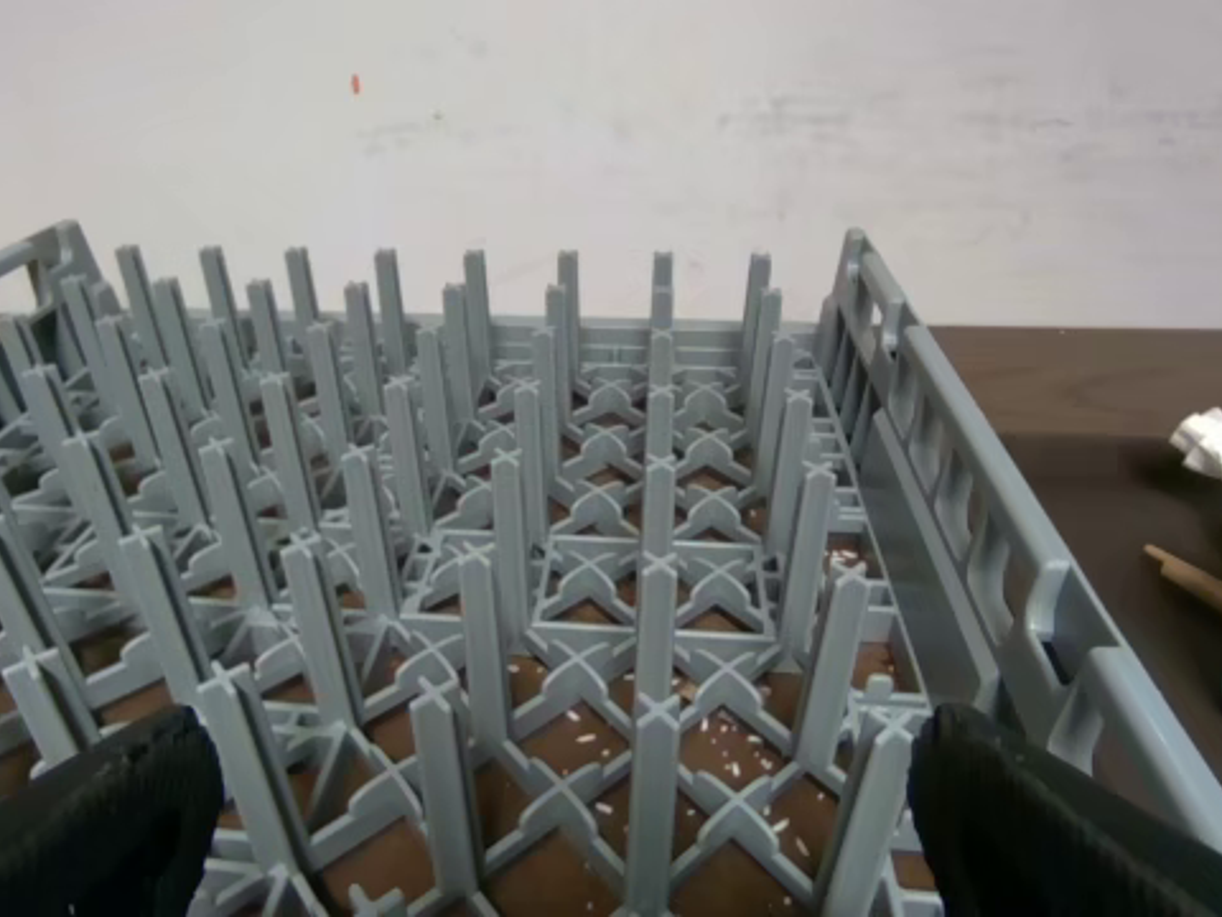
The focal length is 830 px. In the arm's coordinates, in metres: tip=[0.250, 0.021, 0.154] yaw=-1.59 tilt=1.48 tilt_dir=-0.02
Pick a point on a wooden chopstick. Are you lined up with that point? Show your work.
Wooden chopstick: pixel (1218, 594)
Going straight down, the gripper lands: below the image
Error right in the image ~ 0.272 m
Error up in the image ~ 0.196 m
Image right, in the arm's axes = (cos(yaw), sin(yaw)) = (cos(-1.59), sin(-1.59)) = (-0.019, -1.000)
Image up, in the arm's axes = (-sin(yaw), cos(yaw)) = (1.000, -0.019)
Move = error right * image right + error up * image up = 0.272 * (-0.019, -1.000) + 0.196 * (1.000, -0.019) = (0.191, -0.276) m
Goal = tip + move = (0.250, 0.021) + (0.191, -0.276) = (0.441, -0.255) m
Length of the move = sqrt(0.191**2 + (-0.276)**2) = 0.336 m
Lined up (within 0.02 m)? 0.336 >= 0.02, so no
